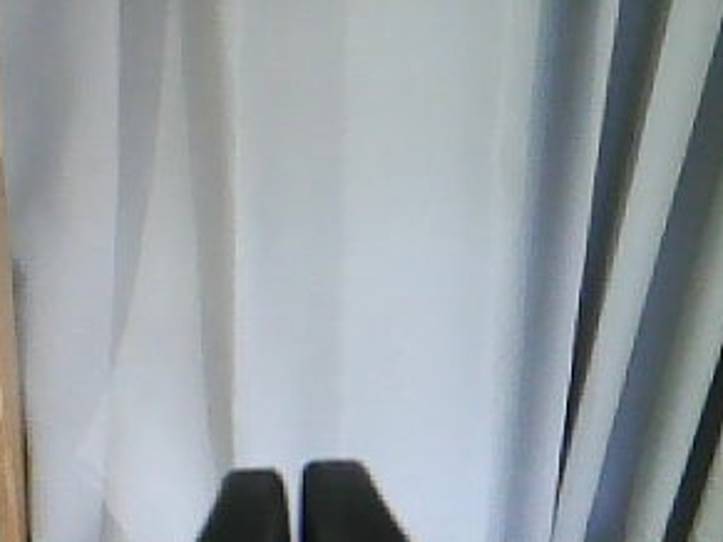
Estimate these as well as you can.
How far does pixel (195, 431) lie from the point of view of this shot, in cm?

99.4 cm.

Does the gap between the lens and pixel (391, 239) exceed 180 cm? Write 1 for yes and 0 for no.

0

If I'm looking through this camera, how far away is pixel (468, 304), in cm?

99.3 cm.

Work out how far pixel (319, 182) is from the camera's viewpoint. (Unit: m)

0.938 m.

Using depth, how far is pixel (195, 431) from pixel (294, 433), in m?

0.081 m.

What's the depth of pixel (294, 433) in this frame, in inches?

39.4 in.

